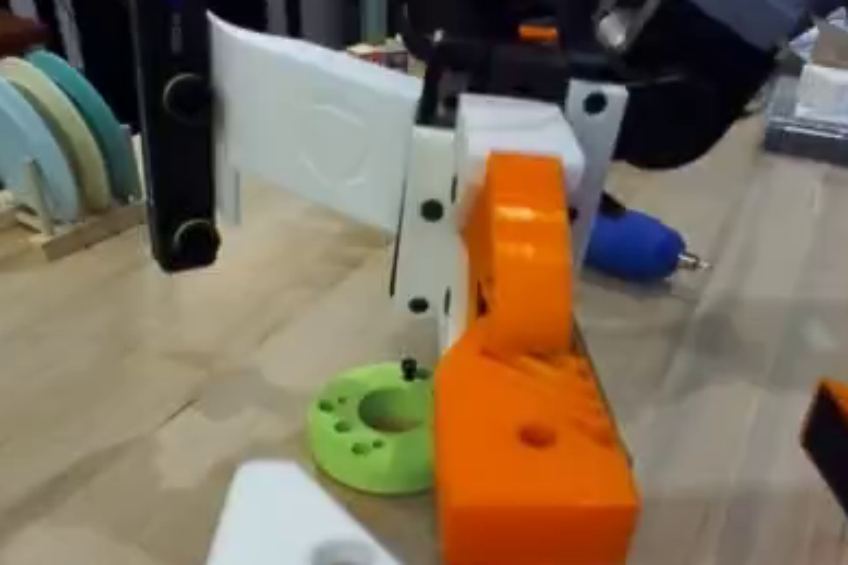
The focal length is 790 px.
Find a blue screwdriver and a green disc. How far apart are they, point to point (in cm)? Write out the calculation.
Blue screwdriver: pixel (637, 247), depth ≈ 54.7 cm
Green disc: pixel (371, 409), depth ≈ 42.5 cm
Offset across the image ≈ 20.1 cm
Depth offset = 54.7 - 42.5 = 12.2 cm
Distance = √(offset across the image² + depth offset²) = √(20.1² + 12.2²) = 23.5 cm
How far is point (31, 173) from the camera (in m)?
0.535
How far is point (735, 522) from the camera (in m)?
0.388
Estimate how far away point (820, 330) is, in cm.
53.6
